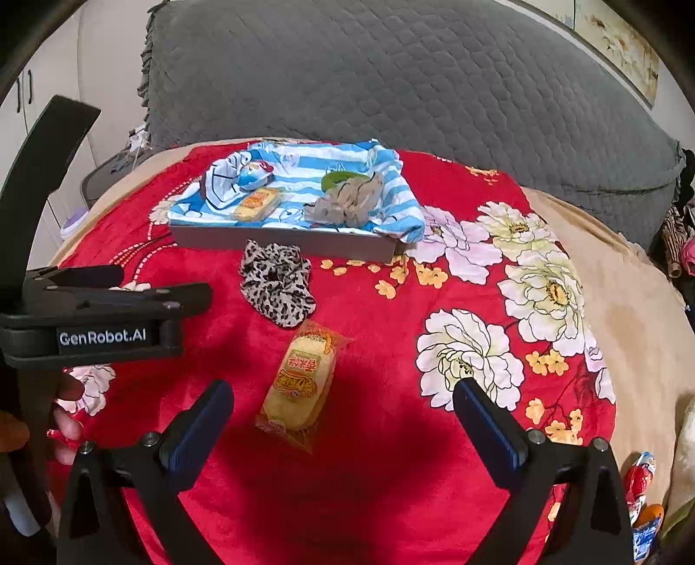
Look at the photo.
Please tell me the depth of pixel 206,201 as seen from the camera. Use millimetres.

352 millimetres or so.

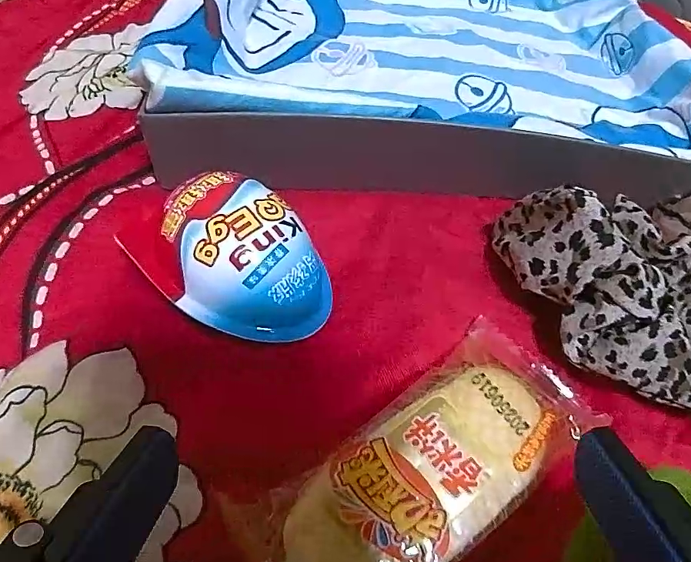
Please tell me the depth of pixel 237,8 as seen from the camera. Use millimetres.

235 millimetres or so.

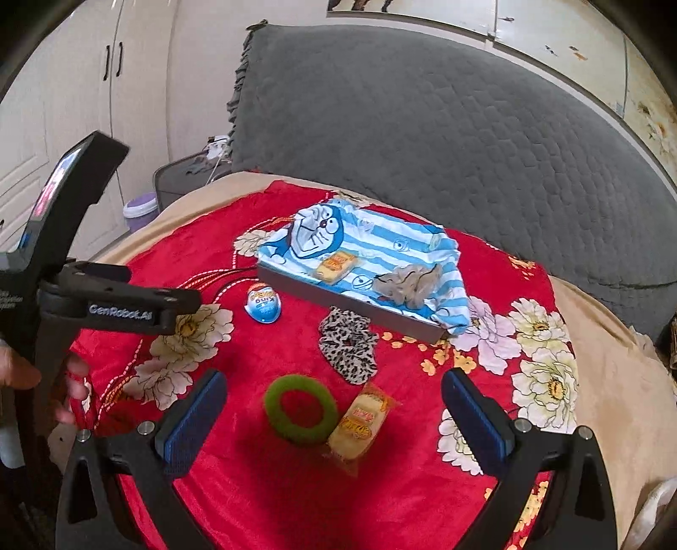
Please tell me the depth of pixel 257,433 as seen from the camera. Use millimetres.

237 millimetres or so.

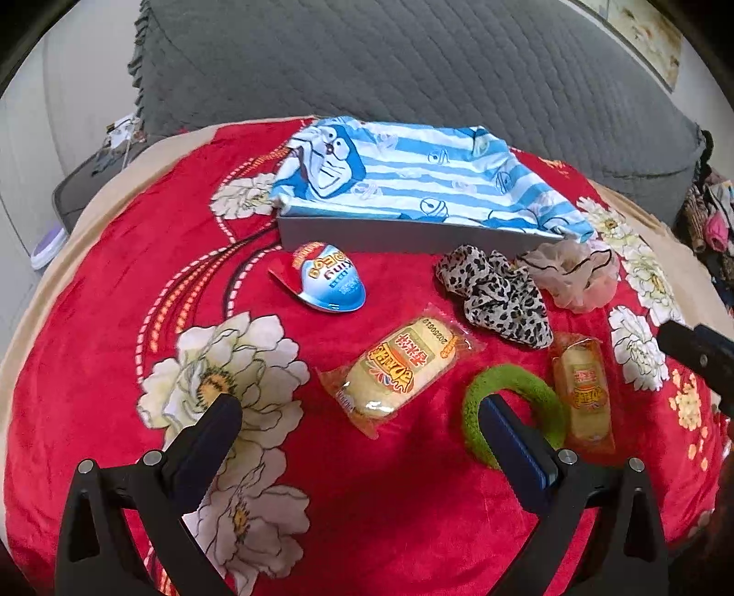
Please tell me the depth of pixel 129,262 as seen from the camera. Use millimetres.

208 millimetres or so.

